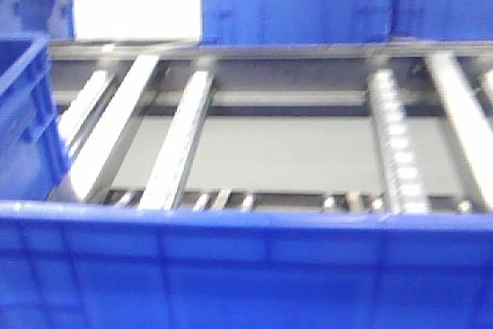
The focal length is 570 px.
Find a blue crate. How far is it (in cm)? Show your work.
Location: (317, 6)
Edge pixels: (203, 9), (390, 3)
Apparent span = √((390 − 203)² + (9 − 3)²) = 187 px
Actual span ≈ 41.9 cm
Depth = focal length × actual span / apparent span = 570 × 41.9 / 187 = 127.7 cm
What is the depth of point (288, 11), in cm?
130.6
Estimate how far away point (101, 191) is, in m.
0.703
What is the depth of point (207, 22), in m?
1.334
